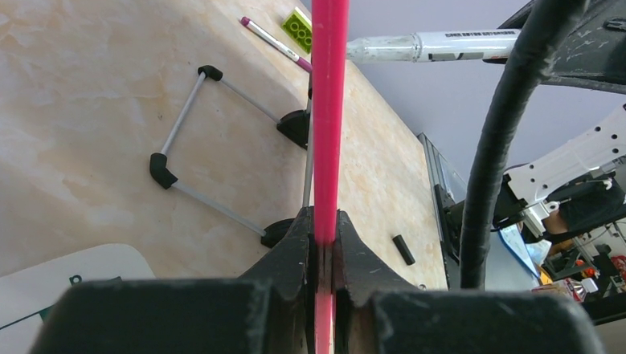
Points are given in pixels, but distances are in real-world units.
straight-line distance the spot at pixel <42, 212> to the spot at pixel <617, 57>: 0.27 meters
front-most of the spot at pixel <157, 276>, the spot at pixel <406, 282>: the spot at pixel <406, 282>
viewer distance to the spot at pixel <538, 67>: 0.07 meters
